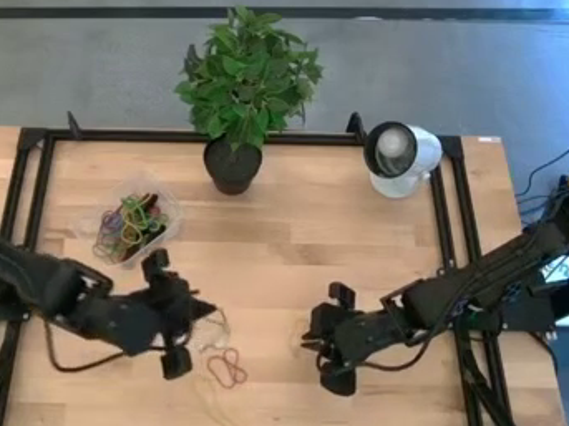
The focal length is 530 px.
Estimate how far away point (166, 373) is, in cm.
72.3
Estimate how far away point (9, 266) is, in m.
0.648
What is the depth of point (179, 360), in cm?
70.7
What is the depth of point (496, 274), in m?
0.707
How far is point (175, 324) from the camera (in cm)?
73.4
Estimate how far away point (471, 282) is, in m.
0.726
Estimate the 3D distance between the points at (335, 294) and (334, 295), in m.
0.004
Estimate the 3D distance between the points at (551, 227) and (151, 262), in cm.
53.5
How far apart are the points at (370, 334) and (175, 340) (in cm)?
27.5
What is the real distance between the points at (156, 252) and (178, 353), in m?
0.148
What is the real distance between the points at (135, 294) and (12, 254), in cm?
16.4
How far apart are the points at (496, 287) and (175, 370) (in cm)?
55.9
